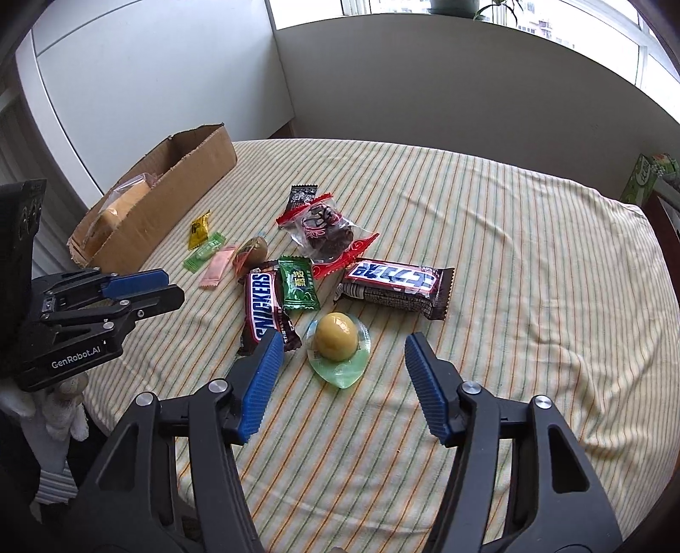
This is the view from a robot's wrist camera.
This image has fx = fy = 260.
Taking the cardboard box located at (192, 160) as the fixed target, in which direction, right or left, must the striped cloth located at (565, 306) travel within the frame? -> left
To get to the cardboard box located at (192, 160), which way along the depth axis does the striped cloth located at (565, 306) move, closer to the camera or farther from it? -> farther
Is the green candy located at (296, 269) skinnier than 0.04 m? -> yes
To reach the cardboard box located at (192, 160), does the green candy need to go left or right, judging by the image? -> left
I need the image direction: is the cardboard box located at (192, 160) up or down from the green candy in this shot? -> up
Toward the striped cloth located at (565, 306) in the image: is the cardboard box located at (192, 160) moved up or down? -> down
